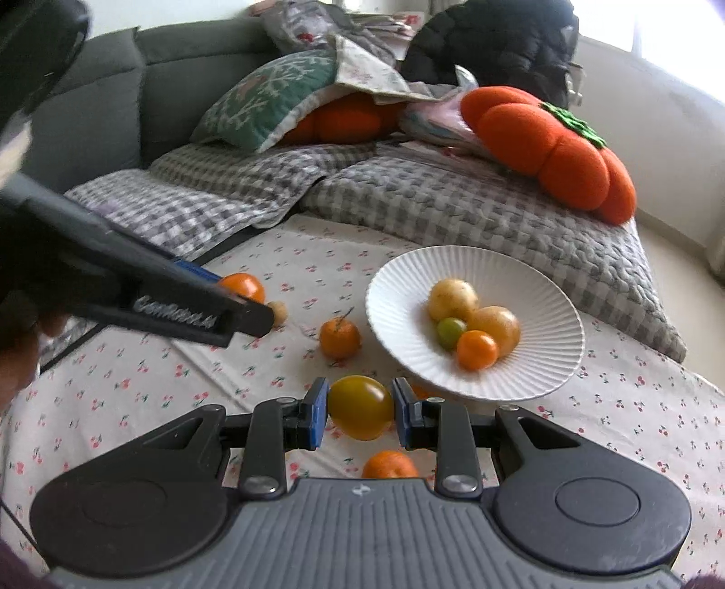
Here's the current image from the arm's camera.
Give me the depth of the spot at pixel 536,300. 12.8 inches.
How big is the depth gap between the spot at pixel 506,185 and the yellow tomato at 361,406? 14.0 inches.
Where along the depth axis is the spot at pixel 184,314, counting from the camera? 3.6 inches.
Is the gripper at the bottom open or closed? Its jaws are partly open, closed around a small round yellowish fruit or vegetable.
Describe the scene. A black gripper holds a small round yellowish item over a table covered with a white cloth with a small red print. A white plate with several round fruits or vegetables sits on the table, with a few more orange ones nearby and another dark gripper reaching in from the left. Behind it is a cushioned bench with pillows, an orange pumpkin-shaped cushion and a black puffy jacket.
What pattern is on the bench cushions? The bench cushions have a grey and white checked pattern.
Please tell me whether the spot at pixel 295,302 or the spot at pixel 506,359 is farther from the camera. The spot at pixel 295,302.
